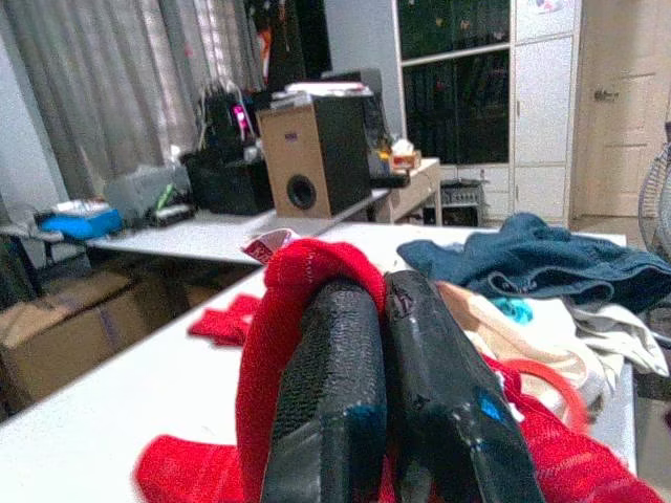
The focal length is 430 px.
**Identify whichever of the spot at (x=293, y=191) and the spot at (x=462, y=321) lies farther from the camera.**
The spot at (x=293, y=191)

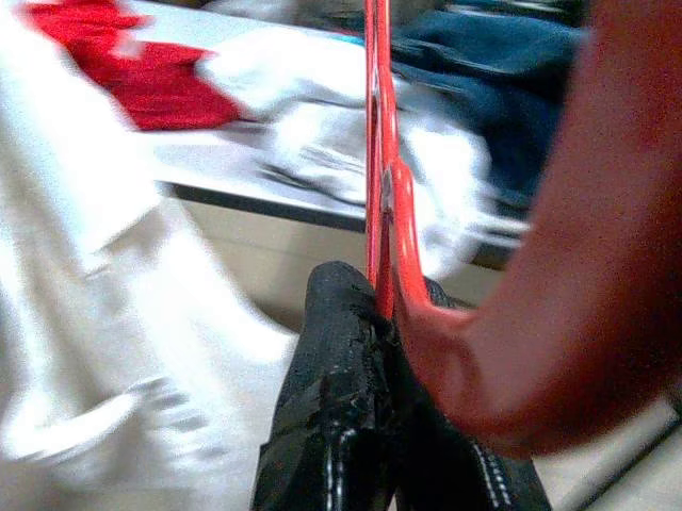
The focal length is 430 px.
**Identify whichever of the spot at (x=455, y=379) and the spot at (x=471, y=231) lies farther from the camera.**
The spot at (x=471, y=231)

